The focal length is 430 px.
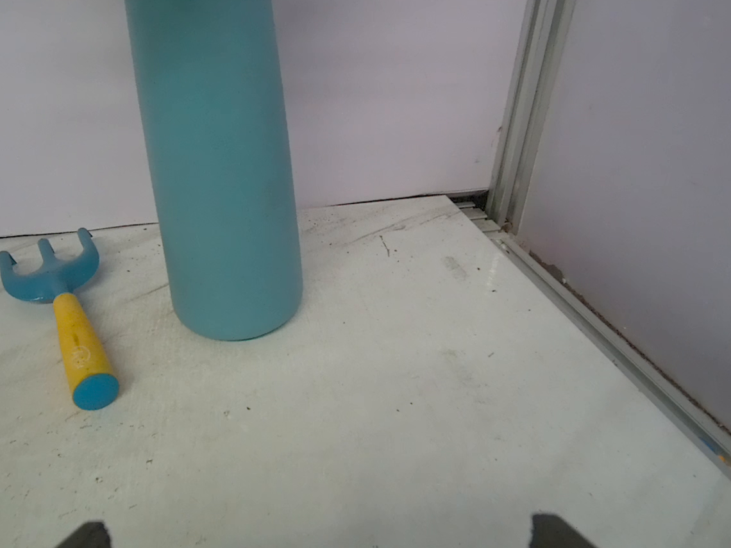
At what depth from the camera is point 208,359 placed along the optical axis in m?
0.284

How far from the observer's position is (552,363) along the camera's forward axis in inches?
12.12

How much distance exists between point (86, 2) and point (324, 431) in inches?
14.21

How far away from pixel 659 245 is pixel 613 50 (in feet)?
0.510

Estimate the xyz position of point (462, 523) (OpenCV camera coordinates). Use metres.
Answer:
(0.045, 0.113, 0.211)

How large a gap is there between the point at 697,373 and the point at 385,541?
0.936 feet

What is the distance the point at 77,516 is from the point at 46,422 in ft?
0.225

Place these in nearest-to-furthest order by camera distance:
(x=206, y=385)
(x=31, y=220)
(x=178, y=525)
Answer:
(x=178, y=525) → (x=206, y=385) → (x=31, y=220)

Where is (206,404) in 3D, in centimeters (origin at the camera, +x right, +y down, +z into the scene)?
(-9.9, 7.5, 25.4)

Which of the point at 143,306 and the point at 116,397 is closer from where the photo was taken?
the point at 116,397

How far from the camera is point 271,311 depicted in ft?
0.964

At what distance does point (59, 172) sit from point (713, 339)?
0.551m

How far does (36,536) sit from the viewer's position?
0.183m

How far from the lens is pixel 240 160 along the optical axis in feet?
0.780

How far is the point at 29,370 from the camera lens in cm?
26.2

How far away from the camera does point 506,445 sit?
0.821 ft

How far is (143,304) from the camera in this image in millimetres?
324

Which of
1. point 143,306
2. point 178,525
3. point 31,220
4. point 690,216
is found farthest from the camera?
point 31,220

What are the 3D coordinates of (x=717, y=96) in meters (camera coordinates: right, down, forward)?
(0.231, -0.109, 0.322)

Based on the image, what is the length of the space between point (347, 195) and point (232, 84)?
0.271m

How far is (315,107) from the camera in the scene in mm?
429

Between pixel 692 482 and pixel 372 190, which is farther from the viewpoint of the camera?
pixel 372 190

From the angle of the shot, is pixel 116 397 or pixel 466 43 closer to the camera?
pixel 116 397
